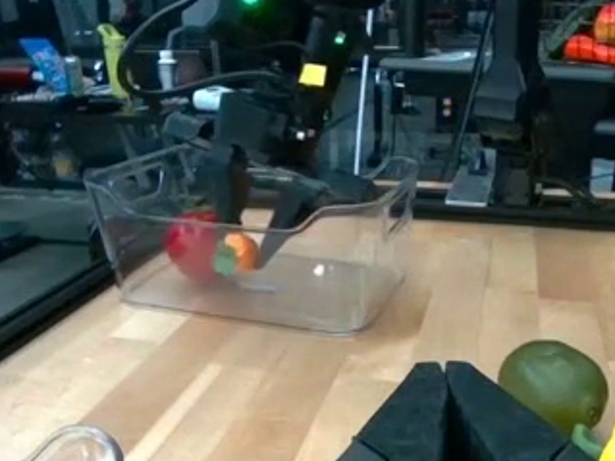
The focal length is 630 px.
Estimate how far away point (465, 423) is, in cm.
8.7
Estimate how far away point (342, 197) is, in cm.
48.8
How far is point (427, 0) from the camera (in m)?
1.173
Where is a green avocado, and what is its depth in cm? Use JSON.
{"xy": [550, 375], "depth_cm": 36.4}
